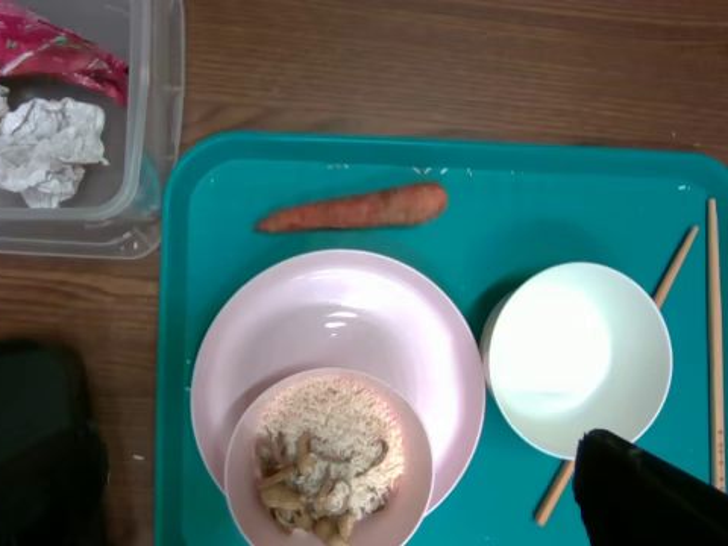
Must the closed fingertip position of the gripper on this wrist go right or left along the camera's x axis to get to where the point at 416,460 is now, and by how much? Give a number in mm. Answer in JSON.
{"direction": "right", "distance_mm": 37}

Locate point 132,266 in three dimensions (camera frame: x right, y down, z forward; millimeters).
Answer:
(-150, -4, 313)

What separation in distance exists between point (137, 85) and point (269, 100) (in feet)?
0.412

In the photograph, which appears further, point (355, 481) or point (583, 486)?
point (355, 481)

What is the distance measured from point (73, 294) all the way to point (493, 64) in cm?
32.9

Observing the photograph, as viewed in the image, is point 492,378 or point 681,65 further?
point 681,65

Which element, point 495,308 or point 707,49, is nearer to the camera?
point 495,308

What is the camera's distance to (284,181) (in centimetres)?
32.9

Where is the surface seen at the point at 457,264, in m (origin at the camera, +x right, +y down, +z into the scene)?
(0.064, -0.006, 0.344)

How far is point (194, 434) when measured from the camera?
30.5 centimetres

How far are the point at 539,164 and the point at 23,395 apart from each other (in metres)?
0.373

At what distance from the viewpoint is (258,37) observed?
335mm

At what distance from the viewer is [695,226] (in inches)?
14.59

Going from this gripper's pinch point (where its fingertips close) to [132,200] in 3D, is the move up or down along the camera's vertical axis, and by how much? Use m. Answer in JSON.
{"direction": "up", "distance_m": 0.067}

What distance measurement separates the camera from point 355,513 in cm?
30.2

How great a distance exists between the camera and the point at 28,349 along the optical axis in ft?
0.977

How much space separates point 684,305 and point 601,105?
0.159 metres

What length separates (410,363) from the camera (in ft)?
1.090

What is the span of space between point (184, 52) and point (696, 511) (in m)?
0.358

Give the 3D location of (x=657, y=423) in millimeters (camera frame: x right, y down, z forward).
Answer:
(211, 109, 360)

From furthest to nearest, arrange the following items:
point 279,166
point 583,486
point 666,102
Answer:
point 666,102 > point 279,166 > point 583,486

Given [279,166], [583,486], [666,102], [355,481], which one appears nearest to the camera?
[583,486]

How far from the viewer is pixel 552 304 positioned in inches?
13.18

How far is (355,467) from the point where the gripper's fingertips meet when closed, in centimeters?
22.3

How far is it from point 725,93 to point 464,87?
20.8 centimetres

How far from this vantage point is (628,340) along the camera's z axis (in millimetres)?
330

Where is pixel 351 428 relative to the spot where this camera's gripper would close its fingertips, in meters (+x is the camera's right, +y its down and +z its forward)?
(-0.003, 0.063, 0.213)
